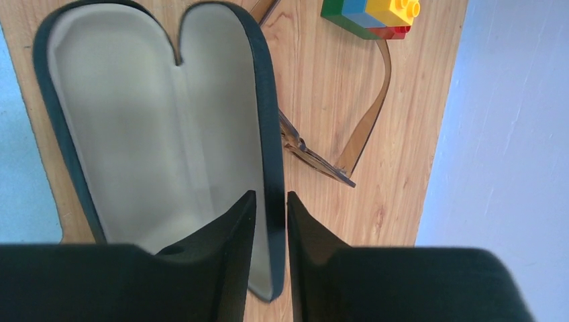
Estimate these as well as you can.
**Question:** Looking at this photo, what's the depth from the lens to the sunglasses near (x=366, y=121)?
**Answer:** 301 mm

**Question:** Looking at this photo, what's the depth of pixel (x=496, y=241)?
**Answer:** 436 mm

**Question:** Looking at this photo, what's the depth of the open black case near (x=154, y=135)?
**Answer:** 154 mm

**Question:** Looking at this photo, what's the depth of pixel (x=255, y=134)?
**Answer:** 133 mm

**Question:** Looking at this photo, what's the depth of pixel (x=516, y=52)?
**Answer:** 376 mm

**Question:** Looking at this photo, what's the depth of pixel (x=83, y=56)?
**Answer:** 124 mm

